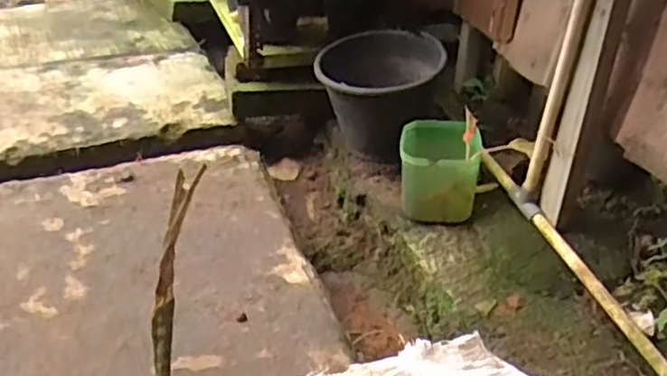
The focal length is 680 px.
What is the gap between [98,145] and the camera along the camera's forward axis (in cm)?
164.3

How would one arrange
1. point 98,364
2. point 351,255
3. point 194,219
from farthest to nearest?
point 351,255
point 194,219
point 98,364

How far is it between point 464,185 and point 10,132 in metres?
1.090

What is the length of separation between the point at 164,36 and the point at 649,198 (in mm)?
1485

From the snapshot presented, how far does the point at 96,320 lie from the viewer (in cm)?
113.2

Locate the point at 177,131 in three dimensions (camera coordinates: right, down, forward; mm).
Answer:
(-390, -141, 1703)

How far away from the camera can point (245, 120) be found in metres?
1.718

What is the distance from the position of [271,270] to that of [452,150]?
1.497 feet

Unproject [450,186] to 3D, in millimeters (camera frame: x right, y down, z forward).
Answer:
(230, -3, 1341)

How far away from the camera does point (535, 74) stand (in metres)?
1.358

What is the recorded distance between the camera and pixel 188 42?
2.108m

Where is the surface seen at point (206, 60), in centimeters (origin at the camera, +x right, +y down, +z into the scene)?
(-37.2, -37.5, 199.7)

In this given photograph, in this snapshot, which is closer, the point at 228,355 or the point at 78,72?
the point at 228,355

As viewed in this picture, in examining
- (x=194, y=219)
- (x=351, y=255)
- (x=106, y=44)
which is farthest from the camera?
(x=106, y=44)

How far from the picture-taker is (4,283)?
1.205m

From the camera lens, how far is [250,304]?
117.4 centimetres

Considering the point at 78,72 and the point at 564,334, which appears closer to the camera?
the point at 564,334

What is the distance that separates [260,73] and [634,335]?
103.1 cm

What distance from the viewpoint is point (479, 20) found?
158.5 cm

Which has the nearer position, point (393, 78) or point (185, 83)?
point (393, 78)

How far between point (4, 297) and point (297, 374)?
53.9 cm

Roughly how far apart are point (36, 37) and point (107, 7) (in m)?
0.298

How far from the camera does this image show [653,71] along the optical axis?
41.45 inches
